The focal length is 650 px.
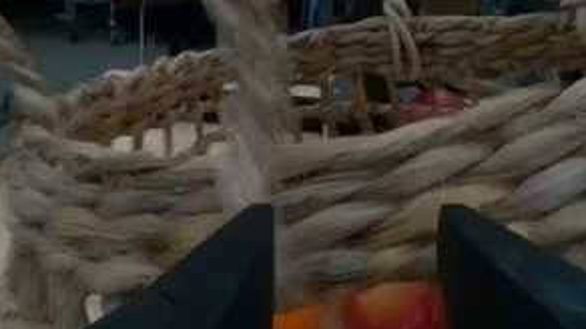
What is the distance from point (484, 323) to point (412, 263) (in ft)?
0.124

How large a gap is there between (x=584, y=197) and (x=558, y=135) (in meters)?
0.013

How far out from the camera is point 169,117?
0.301 m

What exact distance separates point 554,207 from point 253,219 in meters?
0.063

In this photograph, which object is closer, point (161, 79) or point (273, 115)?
point (273, 115)

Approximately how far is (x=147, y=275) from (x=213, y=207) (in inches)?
0.78

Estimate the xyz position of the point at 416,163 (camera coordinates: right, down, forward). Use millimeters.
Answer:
(24, 0, 127)

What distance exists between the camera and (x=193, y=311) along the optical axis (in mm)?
69

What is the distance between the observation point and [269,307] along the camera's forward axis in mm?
97

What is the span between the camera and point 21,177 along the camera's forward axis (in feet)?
0.520

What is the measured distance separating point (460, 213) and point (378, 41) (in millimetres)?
265

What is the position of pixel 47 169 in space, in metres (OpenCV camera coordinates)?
(-0.058, 0.001, 0.155)

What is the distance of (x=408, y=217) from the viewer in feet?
0.412

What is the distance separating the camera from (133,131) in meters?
0.281

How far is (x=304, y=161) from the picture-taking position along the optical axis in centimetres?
12.8

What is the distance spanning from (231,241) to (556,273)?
0.136 feet

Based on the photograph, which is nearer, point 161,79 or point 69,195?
point 69,195

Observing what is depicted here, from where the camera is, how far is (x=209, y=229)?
5.48 inches

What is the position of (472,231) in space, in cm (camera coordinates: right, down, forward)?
(2.6, 1.0, 9.3)

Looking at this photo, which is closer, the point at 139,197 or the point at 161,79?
the point at 139,197

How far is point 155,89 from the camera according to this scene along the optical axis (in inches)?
11.47
